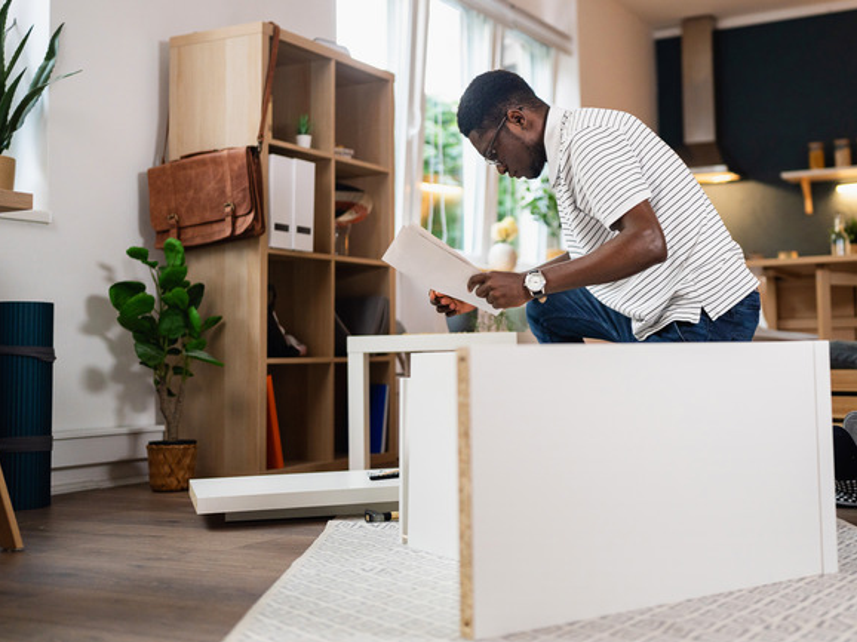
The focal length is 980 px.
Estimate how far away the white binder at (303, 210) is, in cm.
324.2
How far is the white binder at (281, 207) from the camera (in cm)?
314.6
